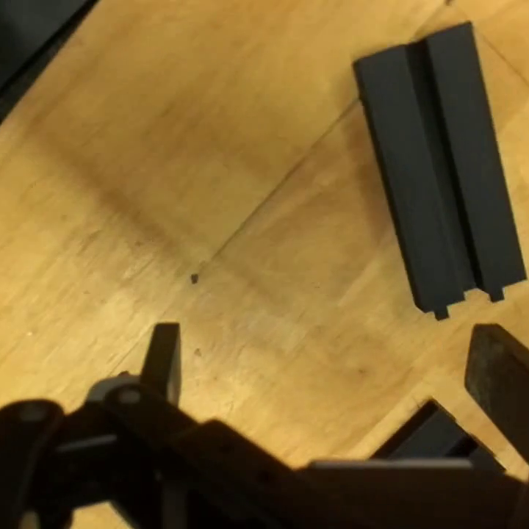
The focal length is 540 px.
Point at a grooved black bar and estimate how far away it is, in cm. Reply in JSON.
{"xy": [423, 94], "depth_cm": 30.3}
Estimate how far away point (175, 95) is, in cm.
30.5
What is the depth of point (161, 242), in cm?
32.3
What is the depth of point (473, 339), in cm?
15.9
